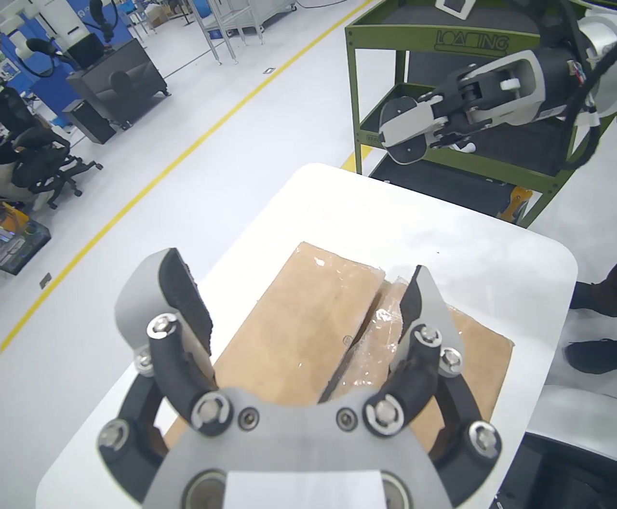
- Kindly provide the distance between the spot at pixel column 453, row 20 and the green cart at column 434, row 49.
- 0.19 m
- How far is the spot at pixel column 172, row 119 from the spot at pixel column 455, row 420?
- 3.44 m
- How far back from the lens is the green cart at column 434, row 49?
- 0.52 m
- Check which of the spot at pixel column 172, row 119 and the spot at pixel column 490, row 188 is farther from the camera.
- The spot at pixel column 172, row 119
